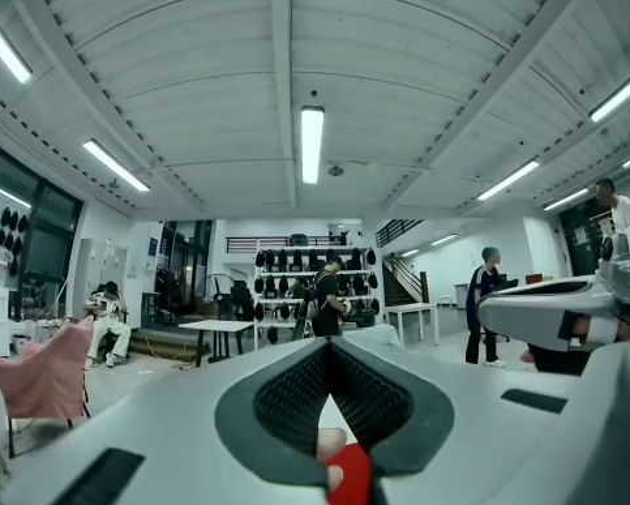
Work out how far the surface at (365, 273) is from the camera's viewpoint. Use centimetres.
319.2 centimetres from the camera.
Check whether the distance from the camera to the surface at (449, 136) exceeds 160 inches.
No
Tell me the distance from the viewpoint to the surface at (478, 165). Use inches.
Approximately 94.2 inches.
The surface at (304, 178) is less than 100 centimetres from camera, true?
No
